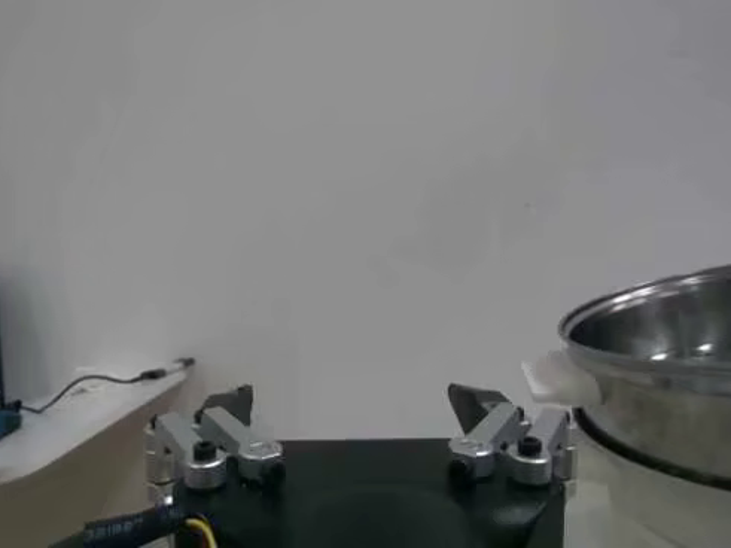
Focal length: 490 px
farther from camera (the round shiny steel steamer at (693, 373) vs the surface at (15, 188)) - the surface at (15, 188)
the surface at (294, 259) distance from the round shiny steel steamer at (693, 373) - 55 centimeters
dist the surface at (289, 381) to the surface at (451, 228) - 34 centimeters
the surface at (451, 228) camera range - 71 centimeters
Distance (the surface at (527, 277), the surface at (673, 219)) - 20 centimeters
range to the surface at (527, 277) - 70 centimeters
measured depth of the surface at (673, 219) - 67 centimeters
